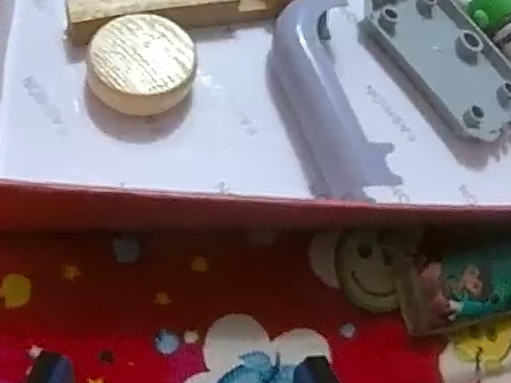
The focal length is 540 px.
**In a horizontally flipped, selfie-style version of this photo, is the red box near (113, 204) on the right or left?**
right

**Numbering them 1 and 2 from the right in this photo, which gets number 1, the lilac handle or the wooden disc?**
the lilac handle

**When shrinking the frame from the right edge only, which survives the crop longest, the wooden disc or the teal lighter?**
the wooden disc

